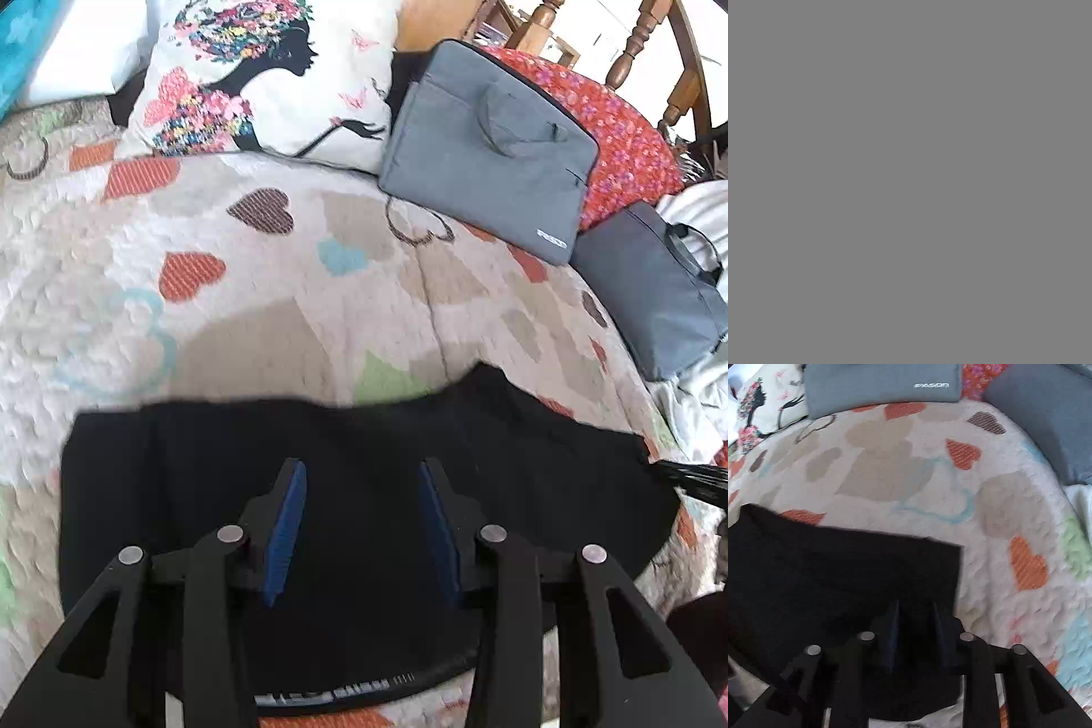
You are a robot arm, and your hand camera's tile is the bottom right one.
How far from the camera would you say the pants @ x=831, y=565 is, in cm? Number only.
15.6

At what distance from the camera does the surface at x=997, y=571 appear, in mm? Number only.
148

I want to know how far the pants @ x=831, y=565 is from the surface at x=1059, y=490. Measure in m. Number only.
0.310

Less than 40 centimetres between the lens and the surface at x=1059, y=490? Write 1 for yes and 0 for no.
1

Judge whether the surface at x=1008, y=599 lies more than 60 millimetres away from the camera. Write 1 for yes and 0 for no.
1

